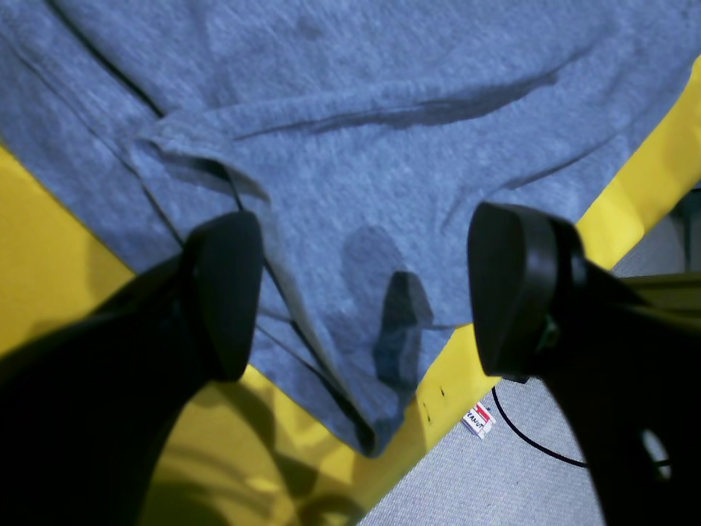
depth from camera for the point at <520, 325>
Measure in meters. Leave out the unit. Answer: 0.080
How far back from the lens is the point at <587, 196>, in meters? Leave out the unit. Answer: 0.225
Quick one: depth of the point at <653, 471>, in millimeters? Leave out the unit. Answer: 58
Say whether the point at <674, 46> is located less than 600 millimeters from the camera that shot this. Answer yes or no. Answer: Yes.
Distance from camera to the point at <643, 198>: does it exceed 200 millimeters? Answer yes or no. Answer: Yes.
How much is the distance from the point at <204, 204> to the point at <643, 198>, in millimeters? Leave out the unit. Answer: 278
